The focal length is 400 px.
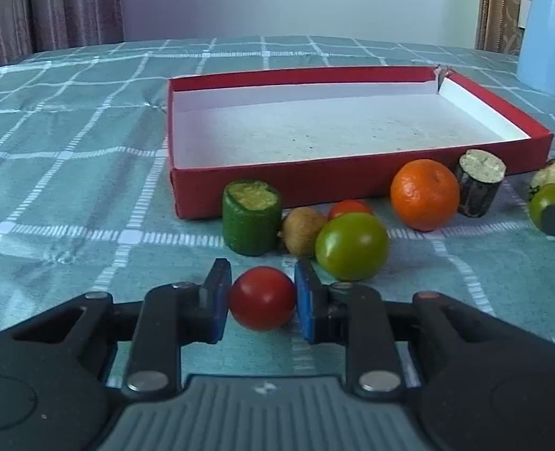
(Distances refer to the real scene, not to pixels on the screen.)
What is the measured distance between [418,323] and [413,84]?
402 mm

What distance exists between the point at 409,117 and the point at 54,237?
1.116ft

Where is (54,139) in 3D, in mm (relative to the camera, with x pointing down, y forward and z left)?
(-76, 325, 210)

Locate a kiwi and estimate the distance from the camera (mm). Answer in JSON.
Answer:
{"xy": [300, 230], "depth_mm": 203}

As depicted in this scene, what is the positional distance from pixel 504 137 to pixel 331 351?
311 millimetres

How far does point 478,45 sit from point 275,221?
3.613ft

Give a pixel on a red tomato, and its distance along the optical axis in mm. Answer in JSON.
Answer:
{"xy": [262, 296], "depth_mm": 138}

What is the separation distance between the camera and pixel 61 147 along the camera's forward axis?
0.310 metres

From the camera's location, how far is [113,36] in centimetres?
125.5

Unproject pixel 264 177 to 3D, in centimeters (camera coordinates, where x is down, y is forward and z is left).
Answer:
(-2.8, 23.0, 0.7)

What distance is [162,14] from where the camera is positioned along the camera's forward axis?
47.82 inches

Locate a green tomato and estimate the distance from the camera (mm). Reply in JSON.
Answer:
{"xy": [351, 246], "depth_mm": 180}

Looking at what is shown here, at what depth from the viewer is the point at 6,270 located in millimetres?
179

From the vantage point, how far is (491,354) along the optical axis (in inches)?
2.61

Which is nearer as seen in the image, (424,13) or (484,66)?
(484,66)

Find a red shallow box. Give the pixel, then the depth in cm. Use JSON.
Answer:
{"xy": [275, 184], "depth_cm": 23.4}

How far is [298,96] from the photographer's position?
0.399 metres

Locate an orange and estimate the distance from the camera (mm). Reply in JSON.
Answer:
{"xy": [424, 194], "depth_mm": 221}

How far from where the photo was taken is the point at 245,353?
0.157 metres

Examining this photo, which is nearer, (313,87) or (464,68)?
(313,87)

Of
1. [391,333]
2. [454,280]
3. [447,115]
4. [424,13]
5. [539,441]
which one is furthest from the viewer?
[424,13]

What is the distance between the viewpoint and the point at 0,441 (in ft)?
0.137
